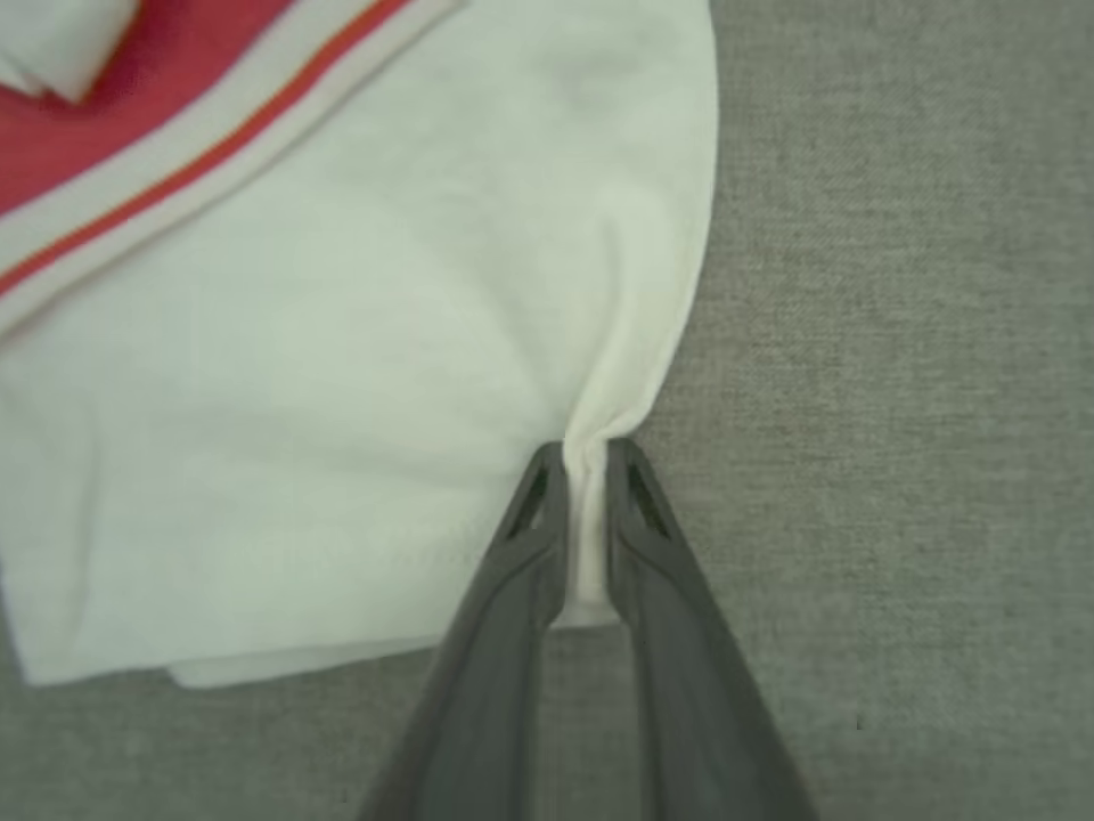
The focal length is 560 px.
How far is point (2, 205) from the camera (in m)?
0.09
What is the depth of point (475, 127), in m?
0.10
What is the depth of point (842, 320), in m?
0.10
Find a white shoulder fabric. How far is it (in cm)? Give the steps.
Position in the image: (248, 431)
Edge pixels: (308, 137), (396, 652)
Apparent size = sqrt((396 - 308)**2 + (652 - 137)**2) = 522 px
True size ~ 8.7 cm
Depth = focal length * true size / apparent size = 560 * 8.7 / 522 = 9.3 cm
